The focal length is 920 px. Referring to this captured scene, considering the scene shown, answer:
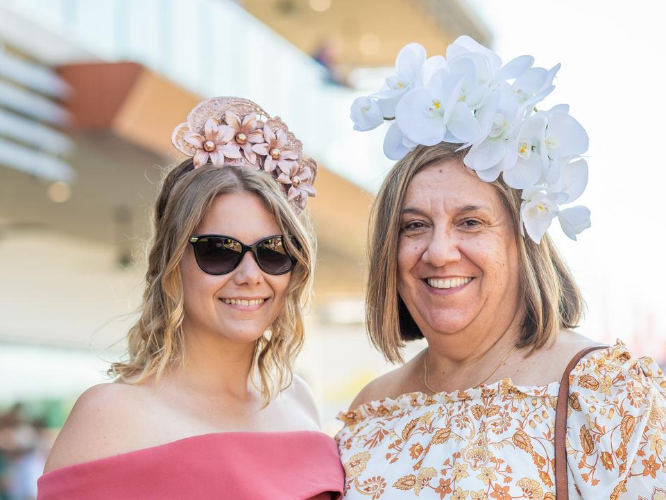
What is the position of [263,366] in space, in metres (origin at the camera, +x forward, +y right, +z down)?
(3.05, -0.23, 0.38)

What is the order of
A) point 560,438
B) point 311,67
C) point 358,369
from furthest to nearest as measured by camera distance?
point 358,369 > point 311,67 > point 560,438

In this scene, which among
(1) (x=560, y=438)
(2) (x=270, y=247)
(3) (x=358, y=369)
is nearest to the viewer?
(1) (x=560, y=438)

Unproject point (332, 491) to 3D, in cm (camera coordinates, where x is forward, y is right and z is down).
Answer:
(270, 0, 70)

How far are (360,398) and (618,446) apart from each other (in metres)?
1.09

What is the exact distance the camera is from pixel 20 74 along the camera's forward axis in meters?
8.56

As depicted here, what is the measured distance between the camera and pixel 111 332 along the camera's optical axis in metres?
18.7

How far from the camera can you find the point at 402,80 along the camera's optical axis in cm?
284

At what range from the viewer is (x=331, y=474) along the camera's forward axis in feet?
8.95

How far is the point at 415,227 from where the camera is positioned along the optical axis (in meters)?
2.71

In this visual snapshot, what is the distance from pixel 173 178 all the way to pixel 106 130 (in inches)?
246

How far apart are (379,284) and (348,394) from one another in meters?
23.8

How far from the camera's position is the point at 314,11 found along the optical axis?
17.2m

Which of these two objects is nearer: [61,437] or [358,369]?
[61,437]

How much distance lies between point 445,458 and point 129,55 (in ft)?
26.1

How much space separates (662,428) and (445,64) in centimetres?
124

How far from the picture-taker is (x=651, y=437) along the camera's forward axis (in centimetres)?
220

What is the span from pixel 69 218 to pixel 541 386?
1174 centimetres

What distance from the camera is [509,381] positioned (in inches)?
98.1

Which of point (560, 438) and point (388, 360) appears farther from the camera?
point (388, 360)

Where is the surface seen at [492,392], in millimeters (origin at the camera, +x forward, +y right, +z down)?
(2529, 439, 390)

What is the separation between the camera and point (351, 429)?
9.74ft
